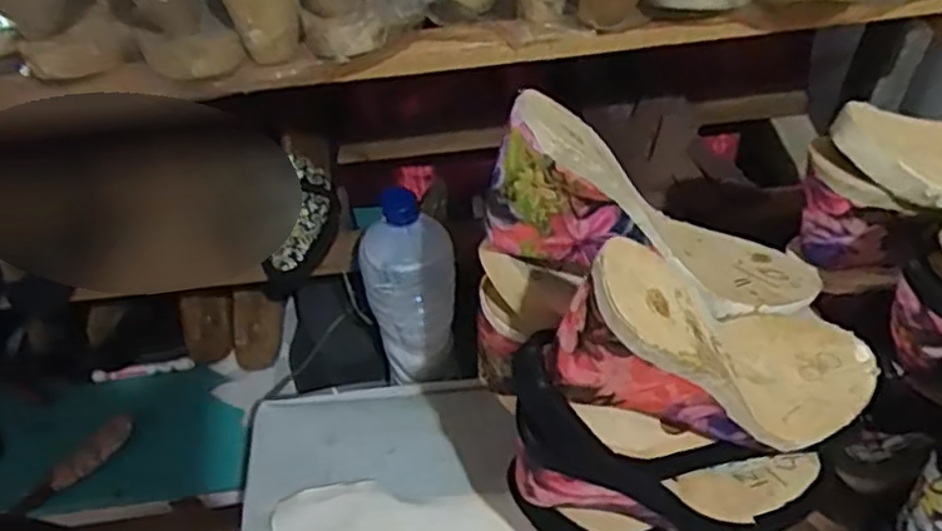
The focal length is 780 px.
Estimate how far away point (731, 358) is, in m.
0.400
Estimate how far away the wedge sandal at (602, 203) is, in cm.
49.7
